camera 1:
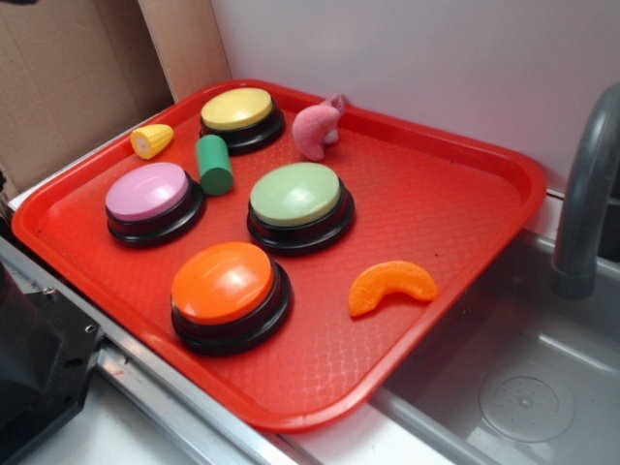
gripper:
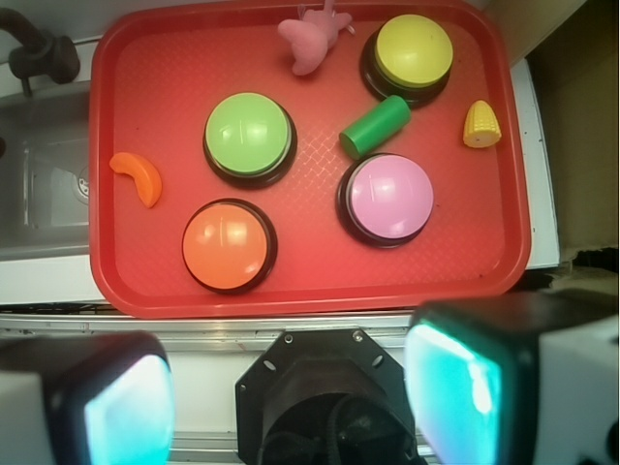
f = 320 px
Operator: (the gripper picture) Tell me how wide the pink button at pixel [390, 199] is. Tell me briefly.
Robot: Something like 0.074 metres.
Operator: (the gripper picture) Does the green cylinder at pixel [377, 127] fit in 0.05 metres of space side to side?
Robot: Yes.
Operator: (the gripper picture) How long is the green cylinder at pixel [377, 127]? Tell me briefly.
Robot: around 0.067 metres
